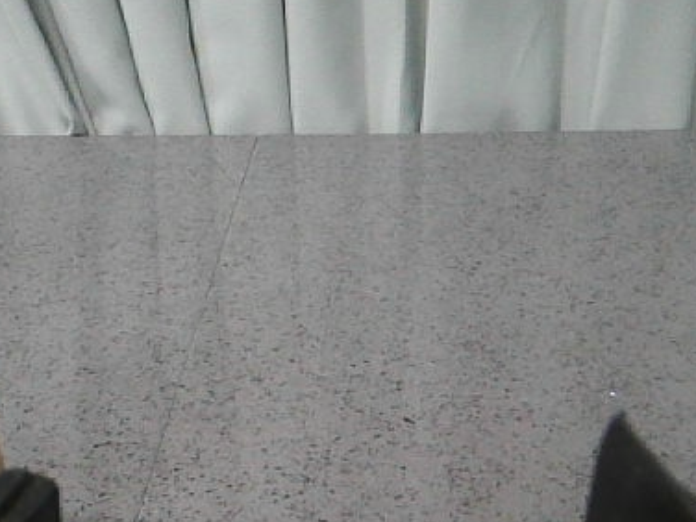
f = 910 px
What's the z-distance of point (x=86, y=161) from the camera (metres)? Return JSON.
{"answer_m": 0.734}

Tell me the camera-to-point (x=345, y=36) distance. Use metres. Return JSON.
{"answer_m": 0.733}

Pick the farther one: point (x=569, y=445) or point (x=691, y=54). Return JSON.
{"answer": "point (x=691, y=54)"}

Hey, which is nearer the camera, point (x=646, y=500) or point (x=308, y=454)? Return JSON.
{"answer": "point (x=646, y=500)"}

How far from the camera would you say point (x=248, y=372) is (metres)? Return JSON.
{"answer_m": 0.496}

